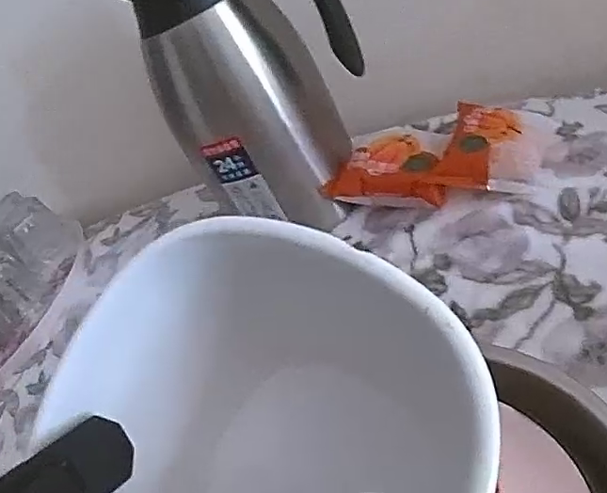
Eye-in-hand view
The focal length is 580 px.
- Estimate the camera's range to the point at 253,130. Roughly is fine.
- About 43 centimeters.
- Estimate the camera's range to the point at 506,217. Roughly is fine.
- About 40 centimeters.
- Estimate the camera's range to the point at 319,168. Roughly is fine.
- About 46 centimeters.
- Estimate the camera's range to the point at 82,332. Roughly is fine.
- About 14 centimeters.
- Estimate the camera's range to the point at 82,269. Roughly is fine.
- About 65 centimeters.
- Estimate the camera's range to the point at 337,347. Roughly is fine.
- About 14 centimeters.
